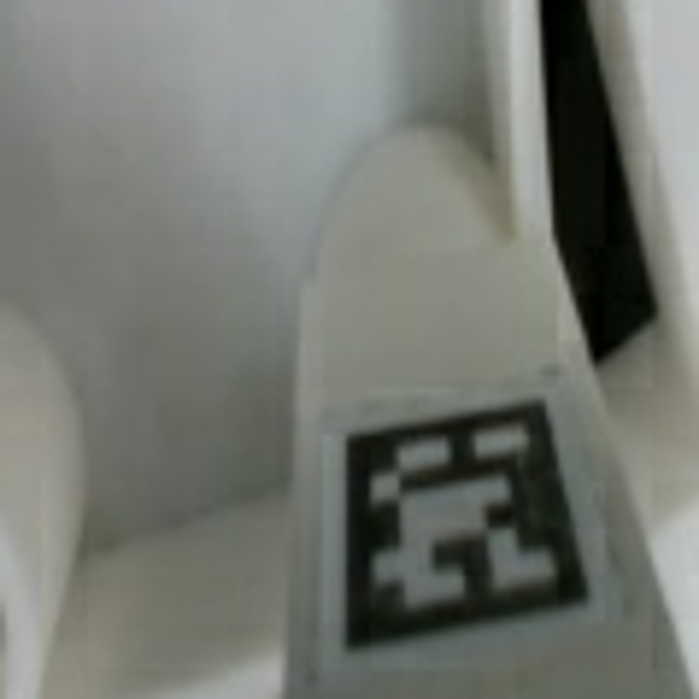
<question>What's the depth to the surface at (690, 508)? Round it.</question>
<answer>12 centimetres</answer>
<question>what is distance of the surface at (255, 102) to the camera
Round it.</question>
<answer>13 centimetres</answer>
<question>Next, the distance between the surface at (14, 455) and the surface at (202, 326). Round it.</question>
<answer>3 centimetres</answer>
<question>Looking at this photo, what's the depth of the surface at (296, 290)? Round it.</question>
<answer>14 centimetres</answer>
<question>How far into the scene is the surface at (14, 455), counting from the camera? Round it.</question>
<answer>13 centimetres</answer>
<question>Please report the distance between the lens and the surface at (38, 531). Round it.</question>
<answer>13 centimetres</answer>
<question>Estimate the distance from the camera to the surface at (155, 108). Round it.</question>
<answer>13 centimetres</answer>
